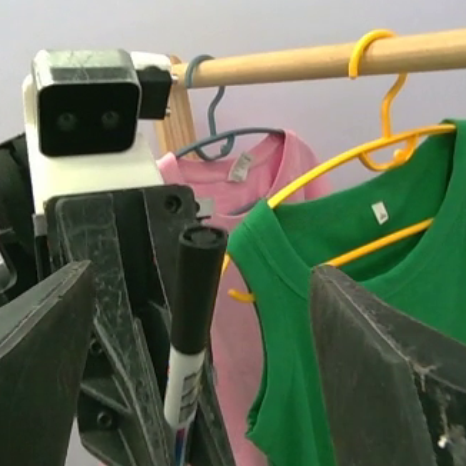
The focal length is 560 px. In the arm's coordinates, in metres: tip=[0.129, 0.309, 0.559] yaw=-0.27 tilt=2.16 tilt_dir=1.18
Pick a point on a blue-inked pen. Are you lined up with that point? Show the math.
Blue-inked pen: pixel (202, 243)
Where the gripper would land, going straight down: (205, 301)
Error right in the picture: about 0.003 m
Error up in the picture: about -0.011 m (measured parallel to the ground, though from here the point appears above the landing spot)
Picture right, in the arm's axes = (cos(yaw), sin(yaw)) = (cos(-0.27), sin(-0.27)) = (0.964, -0.267)
Picture up, in the arm's axes = (-sin(yaw), cos(yaw)) = (0.267, 0.964)
Move = error right * picture right + error up * picture up = 0.003 * (0.964, -0.267) + (-0.011) * (0.267, 0.964) = (0.000, -0.011) m
Target = tip + move = (0.129, 0.309) + (0.000, -0.011) = (0.129, 0.298) m
Distance to move = sqrt(0.000^2 + (-0.011)^2) = 0.011 m
Lined up (within 0.02 m)? 0.011 < 0.02, so yes
